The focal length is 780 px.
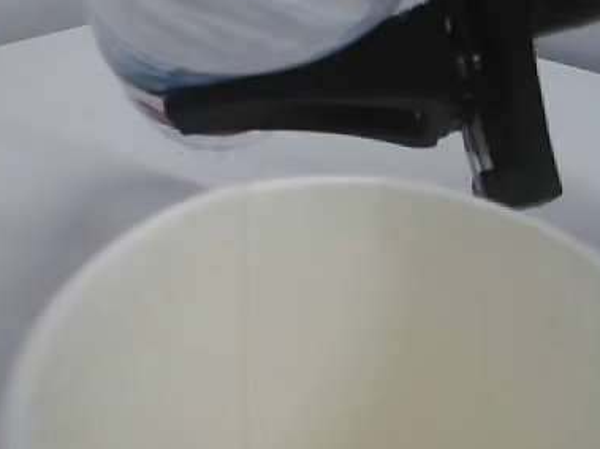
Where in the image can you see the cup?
(366, 435)

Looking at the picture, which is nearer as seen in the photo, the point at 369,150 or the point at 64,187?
the point at 64,187

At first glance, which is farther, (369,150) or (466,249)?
(369,150)

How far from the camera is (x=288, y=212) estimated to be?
0.341 ft

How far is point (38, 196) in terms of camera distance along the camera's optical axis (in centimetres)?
31.2

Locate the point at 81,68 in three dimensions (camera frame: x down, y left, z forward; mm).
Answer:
(-89, 124, 456)

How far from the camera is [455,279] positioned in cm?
10.7

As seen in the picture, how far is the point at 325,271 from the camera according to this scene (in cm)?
10.9

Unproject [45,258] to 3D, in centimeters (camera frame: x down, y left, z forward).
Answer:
(1.2, 8.7, 27.3)

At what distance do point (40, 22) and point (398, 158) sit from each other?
0.268 meters

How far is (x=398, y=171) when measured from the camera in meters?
0.380

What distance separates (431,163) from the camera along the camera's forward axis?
0.393 m

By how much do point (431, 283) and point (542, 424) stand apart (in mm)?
24

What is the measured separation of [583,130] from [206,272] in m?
0.417

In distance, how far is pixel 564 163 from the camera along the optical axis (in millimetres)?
414

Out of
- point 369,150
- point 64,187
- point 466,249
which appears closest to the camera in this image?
point 466,249

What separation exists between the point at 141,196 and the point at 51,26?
257 mm

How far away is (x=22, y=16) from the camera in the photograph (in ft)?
1.656
